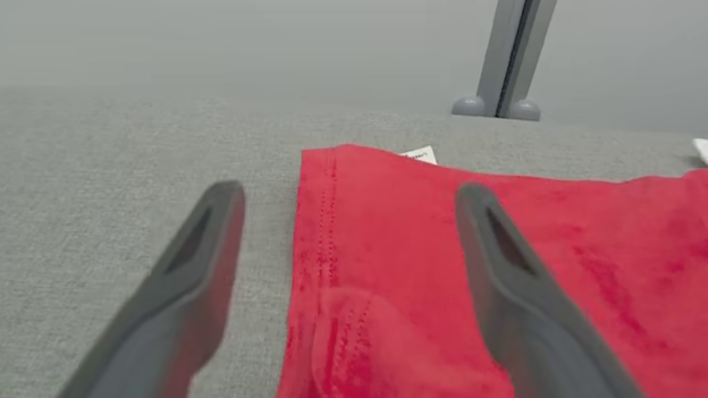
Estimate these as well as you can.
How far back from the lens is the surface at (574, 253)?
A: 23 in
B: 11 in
B
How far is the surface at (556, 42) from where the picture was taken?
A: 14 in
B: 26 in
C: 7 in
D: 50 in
B
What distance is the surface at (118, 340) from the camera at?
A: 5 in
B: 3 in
B
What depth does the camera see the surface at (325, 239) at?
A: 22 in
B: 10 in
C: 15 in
B
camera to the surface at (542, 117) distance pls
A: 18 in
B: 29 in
B
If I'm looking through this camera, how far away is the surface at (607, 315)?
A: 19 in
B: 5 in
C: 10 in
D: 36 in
C
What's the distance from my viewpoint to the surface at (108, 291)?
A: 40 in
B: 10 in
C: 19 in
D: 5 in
B
